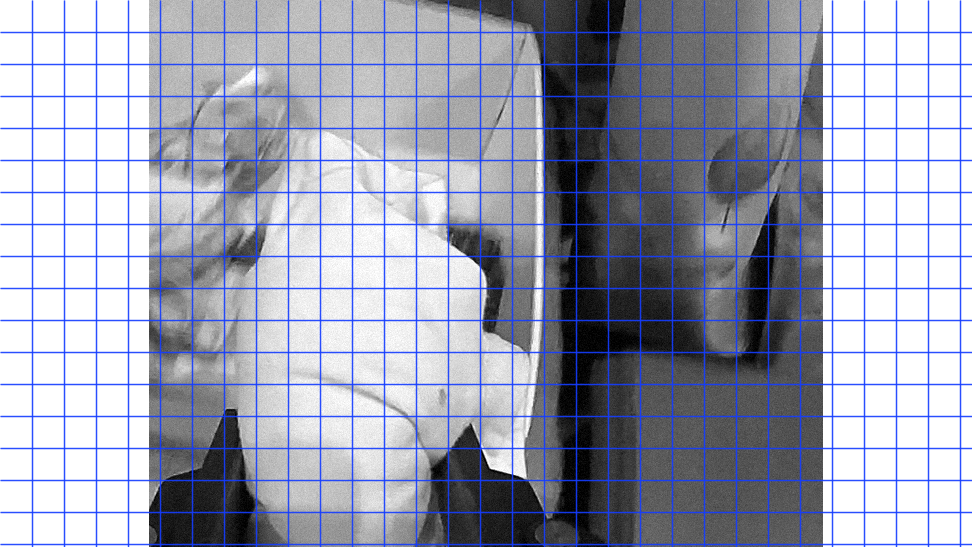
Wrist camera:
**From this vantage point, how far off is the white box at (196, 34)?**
30.2 centimeters

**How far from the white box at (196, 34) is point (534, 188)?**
22.7 centimeters

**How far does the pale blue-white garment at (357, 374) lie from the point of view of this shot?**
9.2 centimeters

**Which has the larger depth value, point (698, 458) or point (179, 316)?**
point (698, 458)

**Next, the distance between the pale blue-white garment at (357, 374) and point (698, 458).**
26.1 centimeters

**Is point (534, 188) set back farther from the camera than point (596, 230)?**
nope

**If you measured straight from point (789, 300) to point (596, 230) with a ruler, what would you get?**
26.1 centimeters

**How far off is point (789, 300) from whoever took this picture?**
55.1 centimeters

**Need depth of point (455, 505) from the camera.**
9.1 centimeters

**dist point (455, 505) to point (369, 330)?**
3.3 centimeters

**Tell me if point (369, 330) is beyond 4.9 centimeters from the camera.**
yep

